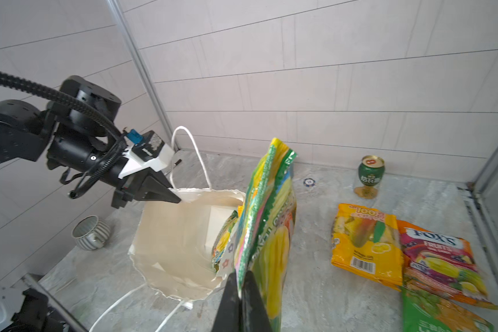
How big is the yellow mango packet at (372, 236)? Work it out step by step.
Physical size ≈ 15.8 cm
Edge pixels: (361, 275), (380, 211)
Size in pixels = √((380 − 361)² + (275 − 211)²) = 67 px
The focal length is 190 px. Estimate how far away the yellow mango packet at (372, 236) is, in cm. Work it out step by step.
Distance from the camera = focal length × physical size / size in pixels = 190 × 15.8 / 67 = 44.8 cm
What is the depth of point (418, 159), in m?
0.601
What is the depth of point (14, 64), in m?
0.566
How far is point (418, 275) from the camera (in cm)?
39.9
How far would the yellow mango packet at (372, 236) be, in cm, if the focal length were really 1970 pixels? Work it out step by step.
Distance from the camera = focal length × physical size / size in pixels = 1970 × 15.8 / 67 = 464.6 cm
